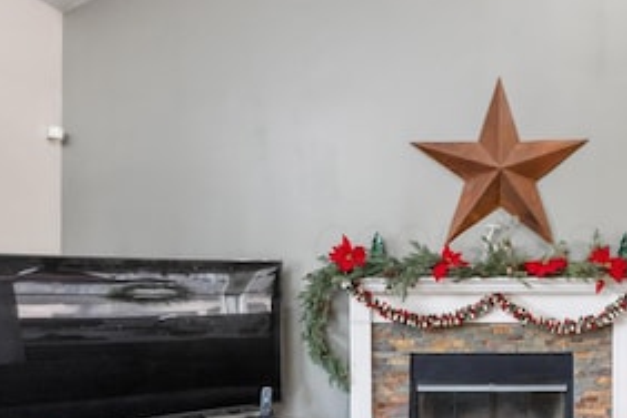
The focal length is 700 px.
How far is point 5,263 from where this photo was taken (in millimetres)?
3268

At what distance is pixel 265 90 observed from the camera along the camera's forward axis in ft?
13.3

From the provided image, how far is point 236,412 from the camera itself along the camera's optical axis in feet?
12.2

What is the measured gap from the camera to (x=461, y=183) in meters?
3.80

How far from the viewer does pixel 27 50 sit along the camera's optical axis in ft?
13.2

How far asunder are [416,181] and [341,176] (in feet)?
1.38

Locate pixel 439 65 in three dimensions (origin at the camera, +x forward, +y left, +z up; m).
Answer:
(3.85, -0.71, 0.79)

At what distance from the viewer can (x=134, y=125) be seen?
418 cm

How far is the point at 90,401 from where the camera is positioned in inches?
133

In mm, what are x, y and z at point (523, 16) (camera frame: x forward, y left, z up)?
(3775, -1167, 1064)

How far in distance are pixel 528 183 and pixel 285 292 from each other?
1468 mm

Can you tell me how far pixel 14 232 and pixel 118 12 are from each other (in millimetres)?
1323

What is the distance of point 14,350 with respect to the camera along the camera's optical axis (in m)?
3.26

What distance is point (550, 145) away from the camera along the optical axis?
367 centimetres

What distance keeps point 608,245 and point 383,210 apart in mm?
1255

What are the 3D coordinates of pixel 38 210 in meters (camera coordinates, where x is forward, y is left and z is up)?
(4.06, 1.40, -0.02)

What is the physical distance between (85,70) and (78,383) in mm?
1784

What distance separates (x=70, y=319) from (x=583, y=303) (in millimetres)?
2490
